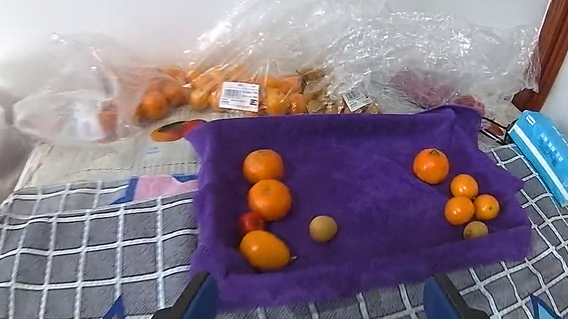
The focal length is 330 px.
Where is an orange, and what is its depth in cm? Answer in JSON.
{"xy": [264, 249], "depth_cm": 26.0}
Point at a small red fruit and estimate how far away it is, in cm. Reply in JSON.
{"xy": [250, 221], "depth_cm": 28.1}
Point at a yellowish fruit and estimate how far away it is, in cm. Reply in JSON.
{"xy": [475, 230], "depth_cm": 31.2}
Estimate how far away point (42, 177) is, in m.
0.297
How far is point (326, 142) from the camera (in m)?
0.398
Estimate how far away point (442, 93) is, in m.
0.450
